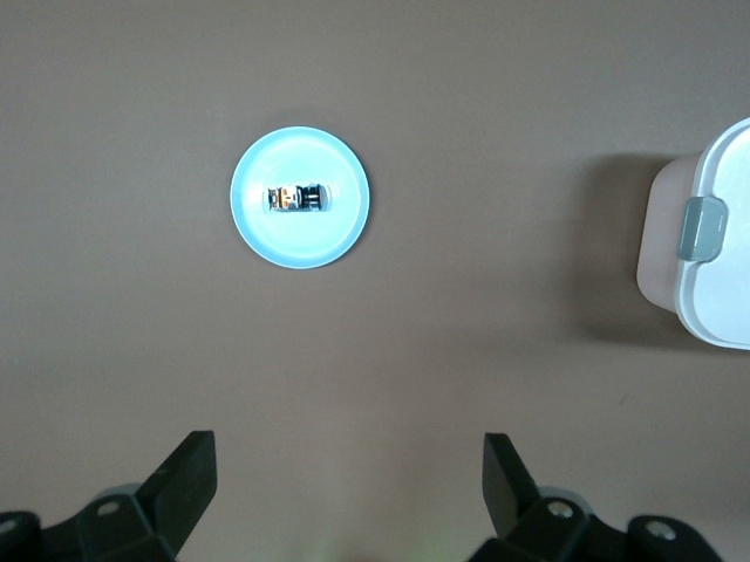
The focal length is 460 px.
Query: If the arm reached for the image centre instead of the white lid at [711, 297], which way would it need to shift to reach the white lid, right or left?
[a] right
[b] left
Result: a
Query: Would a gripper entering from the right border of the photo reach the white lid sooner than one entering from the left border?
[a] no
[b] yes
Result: b
